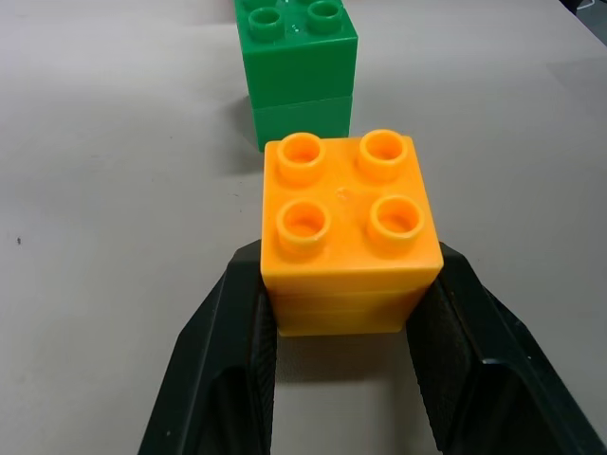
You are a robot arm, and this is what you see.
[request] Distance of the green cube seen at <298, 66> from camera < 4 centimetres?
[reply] nope
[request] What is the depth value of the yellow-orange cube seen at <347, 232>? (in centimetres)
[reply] approx. 7.0 centimetres
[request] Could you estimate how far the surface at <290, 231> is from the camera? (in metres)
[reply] approx. 0.069 metres
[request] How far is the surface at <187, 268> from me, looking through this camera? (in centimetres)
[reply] approx. 9.8 centimetres
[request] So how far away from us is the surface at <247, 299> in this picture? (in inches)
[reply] approx. 2.7 inches
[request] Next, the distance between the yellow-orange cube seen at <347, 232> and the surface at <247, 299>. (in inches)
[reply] approx. 0.9 inches
